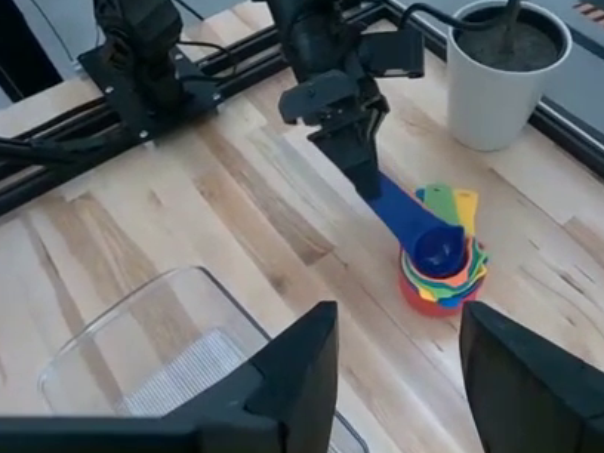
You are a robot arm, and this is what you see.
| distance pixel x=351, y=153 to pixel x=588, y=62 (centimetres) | 201 |
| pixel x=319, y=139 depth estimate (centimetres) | 41 |
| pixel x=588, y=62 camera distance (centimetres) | 192 |
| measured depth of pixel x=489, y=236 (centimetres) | 53 |
